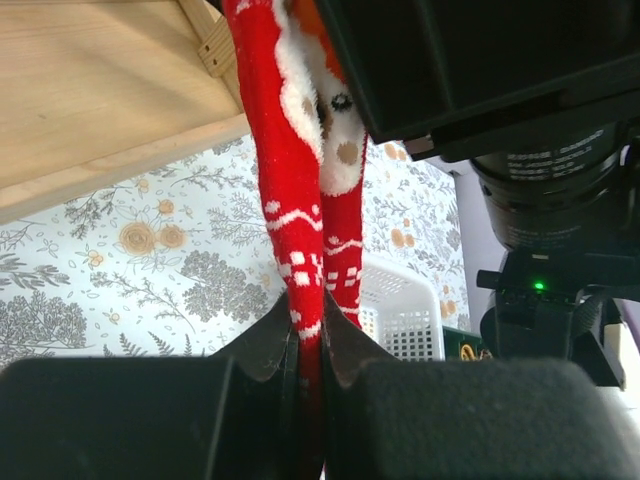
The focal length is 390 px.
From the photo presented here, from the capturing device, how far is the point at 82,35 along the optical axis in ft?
1.552

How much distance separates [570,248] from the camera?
0.189 m

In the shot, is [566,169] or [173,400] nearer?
[173,400]

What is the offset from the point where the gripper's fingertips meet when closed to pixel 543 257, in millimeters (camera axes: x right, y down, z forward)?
(119, -11, 49)

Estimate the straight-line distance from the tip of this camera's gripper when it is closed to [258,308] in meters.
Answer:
0.400

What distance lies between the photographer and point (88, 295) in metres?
0.408

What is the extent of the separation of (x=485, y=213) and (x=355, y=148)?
0.940 m

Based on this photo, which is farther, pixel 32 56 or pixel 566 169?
pixel 32 56

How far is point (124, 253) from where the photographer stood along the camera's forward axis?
0.443 meters

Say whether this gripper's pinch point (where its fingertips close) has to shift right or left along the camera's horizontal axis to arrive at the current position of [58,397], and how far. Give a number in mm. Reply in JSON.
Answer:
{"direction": "left", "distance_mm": 19}

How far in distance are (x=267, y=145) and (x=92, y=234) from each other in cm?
39.8

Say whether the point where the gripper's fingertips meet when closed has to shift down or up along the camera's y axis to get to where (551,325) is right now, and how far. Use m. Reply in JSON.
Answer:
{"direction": "down", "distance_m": 0.023}

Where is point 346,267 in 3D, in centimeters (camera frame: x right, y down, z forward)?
(1.3, 0.9, 14.5)

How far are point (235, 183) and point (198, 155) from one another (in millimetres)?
64

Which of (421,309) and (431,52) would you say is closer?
(431,52)

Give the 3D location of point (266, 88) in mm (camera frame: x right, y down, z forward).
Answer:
(-12, -40, 101)

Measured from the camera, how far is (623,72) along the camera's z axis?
0.094 metres

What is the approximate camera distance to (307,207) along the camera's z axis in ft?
0.348

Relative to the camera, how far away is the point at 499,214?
189 mm

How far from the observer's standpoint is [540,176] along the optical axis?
0.149 metres

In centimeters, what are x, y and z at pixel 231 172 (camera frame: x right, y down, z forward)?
(-11.7, -10.3, 56.8)

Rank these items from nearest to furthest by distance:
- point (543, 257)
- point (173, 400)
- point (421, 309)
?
point (173, 400)
point (543, 257)
point (421, 309)

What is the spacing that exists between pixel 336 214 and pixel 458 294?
0.818m

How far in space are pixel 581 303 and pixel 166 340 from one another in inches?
15.82

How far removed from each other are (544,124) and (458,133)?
24 millimetres

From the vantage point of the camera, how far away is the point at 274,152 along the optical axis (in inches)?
4.02

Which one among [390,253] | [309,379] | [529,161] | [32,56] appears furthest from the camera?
[390,253]
